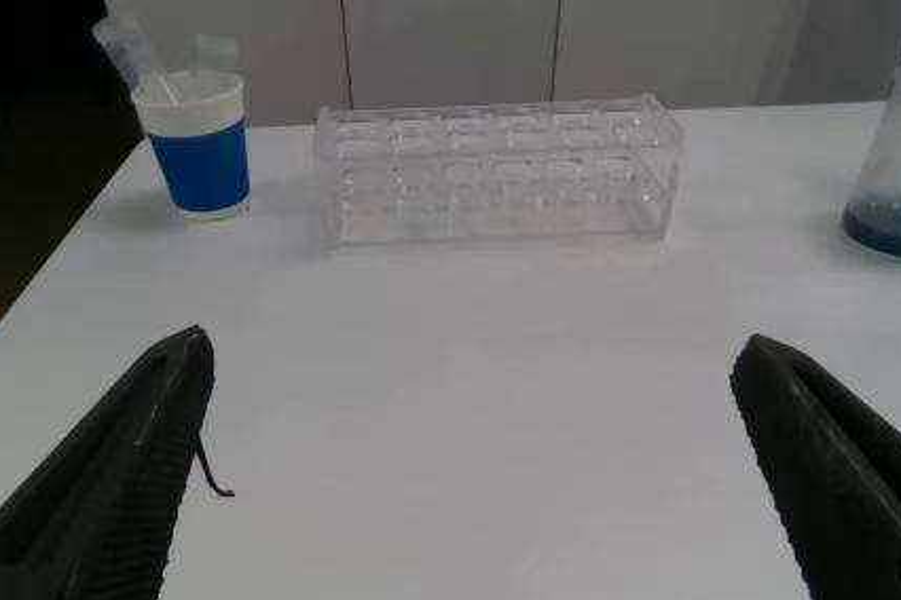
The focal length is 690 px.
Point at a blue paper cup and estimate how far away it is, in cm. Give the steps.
Pixel: (197, 129)
Edges: (186, 73), (195, 219)
Span in the image = √((195 - 186)² + (219 - 73)²) = 146 px
Real span ≈ 10.6 cm
Depth = focal length · real span / span in the image = 690 · 10.6 / 146 = 50.1 cm
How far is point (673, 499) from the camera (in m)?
0.304
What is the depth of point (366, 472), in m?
0.324
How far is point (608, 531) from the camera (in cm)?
29.3
